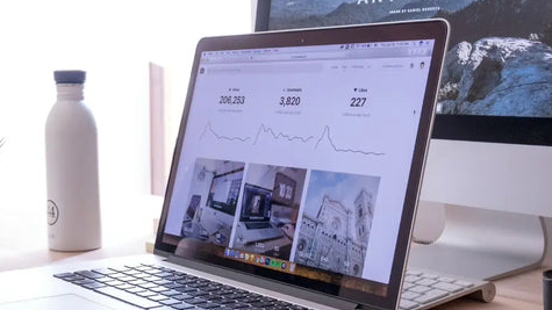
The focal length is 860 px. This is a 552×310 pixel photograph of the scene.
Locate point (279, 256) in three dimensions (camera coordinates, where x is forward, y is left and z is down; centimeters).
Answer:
(76, 0, 9)

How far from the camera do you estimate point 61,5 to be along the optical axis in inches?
92.0

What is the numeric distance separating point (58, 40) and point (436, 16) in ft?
5.34

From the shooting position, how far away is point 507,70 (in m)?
0.85

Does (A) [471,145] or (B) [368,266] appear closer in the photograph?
(B) [368,266]

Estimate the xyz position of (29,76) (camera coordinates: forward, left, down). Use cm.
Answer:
(232, 67, -21)

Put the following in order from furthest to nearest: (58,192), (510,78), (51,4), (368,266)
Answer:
(51,4), (58,192), (510,78), (368,266)

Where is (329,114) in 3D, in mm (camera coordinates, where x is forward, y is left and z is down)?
(772, -47, -36)

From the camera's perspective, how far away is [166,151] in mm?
2317

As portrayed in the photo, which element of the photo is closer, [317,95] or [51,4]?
[317,95]

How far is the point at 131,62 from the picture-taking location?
2368 millimetres

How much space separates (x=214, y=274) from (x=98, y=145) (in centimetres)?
27

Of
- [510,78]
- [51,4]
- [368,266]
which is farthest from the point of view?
[51,4]

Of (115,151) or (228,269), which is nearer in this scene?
(228,269)

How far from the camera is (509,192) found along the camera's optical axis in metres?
0.84

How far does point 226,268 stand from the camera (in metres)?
0.81

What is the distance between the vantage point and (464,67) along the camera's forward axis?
89 centimetres

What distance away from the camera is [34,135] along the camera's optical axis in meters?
2.33

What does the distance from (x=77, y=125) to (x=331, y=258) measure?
0.40 m

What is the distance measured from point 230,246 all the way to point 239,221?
0.03m

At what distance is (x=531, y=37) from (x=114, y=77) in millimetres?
1677

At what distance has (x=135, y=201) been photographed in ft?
4.83

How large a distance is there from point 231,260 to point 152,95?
5.32 ft
